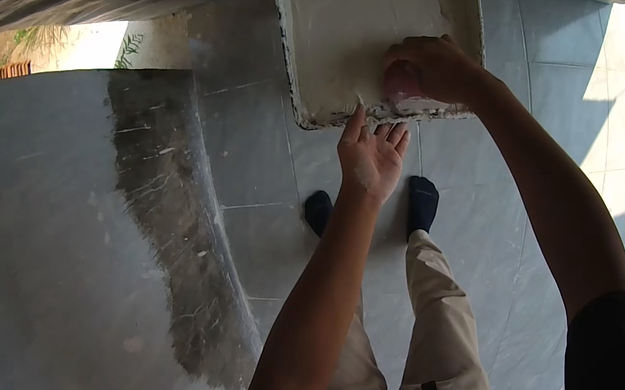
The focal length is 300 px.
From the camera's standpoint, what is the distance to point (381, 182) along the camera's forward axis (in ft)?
1.185

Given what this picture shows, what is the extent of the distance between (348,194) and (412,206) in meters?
0.625

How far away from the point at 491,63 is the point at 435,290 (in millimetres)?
672

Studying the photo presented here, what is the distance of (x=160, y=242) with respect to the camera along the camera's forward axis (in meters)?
0.718

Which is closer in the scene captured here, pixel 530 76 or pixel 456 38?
pixel 456 38

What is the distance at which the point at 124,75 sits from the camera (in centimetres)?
58.5

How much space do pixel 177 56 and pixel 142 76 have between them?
33.1 cm

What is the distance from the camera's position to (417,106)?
389mm

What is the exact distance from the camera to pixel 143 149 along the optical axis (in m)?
0.675

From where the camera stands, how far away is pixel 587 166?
0.762m

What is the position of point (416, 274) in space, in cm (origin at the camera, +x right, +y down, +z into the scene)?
(26.4, 20.5, 72.6)

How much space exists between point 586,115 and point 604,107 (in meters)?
0.111

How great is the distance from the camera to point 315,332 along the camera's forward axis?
0.267m

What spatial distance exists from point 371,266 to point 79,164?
93.4 centimetres

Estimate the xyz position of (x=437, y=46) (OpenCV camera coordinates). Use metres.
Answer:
(0.133, -0.160, 0.277)

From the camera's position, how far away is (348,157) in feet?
1.134

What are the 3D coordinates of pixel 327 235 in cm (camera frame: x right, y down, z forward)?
(1.6, 4.6, 33.8)

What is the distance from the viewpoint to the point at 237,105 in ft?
3.005

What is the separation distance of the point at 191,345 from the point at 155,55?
983 millimetres
